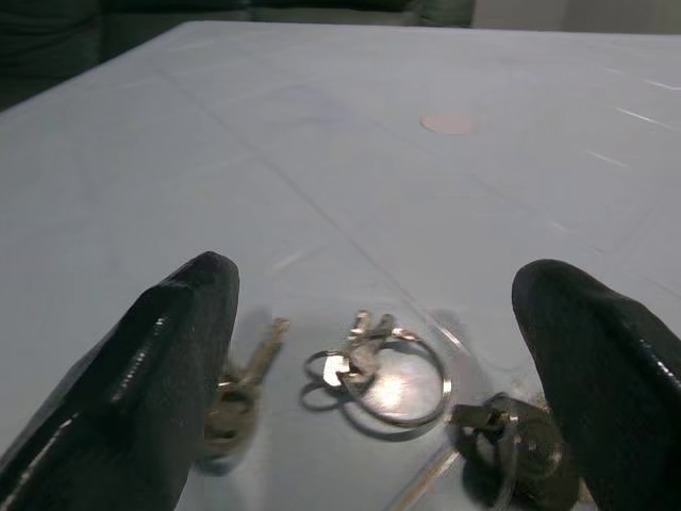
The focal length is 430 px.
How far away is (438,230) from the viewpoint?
9.43 inches

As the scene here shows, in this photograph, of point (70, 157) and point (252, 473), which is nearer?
point (252, 473)

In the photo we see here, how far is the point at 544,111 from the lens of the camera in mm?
391

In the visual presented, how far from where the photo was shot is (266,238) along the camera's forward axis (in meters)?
0.231

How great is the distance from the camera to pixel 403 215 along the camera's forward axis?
252 millimetres

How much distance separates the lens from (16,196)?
0.863 ft

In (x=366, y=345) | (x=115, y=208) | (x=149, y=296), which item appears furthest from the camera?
(x=115, y=208)

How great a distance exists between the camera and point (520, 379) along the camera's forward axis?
162mm

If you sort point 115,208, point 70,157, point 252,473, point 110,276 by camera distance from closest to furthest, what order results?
point 252,473
point 110,276
point 115,208
point 70,157

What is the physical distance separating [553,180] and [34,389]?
11.82 inches

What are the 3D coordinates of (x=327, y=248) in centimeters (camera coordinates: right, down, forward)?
(-0.6, -0.1, 22.5)

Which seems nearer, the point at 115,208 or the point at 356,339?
the point at 356,339

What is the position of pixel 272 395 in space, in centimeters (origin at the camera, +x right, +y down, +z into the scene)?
(-2.4, 5.2, 15.6)

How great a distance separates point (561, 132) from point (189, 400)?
0.367 metres

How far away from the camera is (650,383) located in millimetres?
61

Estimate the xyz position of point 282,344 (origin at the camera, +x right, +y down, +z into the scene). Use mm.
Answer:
(-23, 38, 174)

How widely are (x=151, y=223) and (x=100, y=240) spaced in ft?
0.088

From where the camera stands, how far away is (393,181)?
0.931ft

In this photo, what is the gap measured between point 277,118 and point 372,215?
165mm

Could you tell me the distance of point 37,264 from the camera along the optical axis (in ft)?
0.699

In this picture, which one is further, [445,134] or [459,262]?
[445,134]

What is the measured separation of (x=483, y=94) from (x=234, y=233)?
310 mm

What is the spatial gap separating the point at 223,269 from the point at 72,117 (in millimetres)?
354
